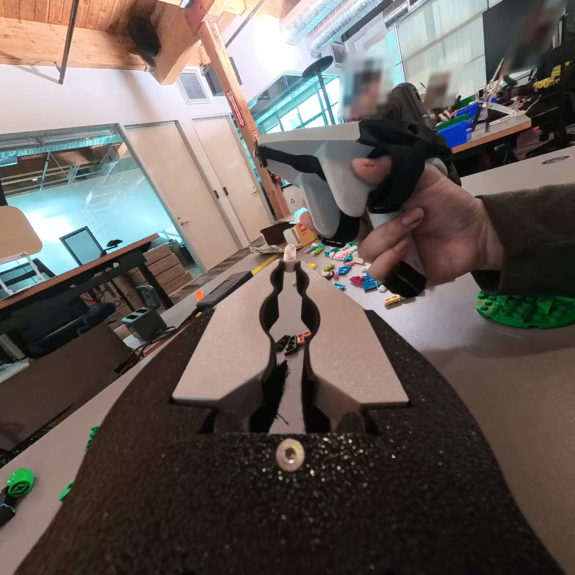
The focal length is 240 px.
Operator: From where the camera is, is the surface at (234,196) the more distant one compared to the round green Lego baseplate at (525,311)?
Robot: Yes.
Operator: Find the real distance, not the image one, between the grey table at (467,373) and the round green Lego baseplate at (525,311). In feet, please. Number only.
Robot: 0.2
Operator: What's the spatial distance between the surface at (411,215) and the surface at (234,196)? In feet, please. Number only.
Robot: 16.8
